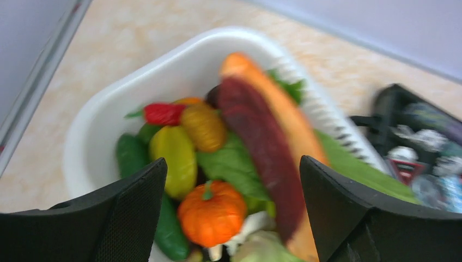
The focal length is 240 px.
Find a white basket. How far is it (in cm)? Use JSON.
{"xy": [180, 76], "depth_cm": 31.2}
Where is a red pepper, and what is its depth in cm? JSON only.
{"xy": [160, 114], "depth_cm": 29.9}
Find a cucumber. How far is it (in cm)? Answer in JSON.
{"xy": [132, 155], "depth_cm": 28.5}
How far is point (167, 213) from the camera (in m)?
0.27
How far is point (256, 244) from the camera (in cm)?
26.4
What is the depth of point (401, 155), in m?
0.43
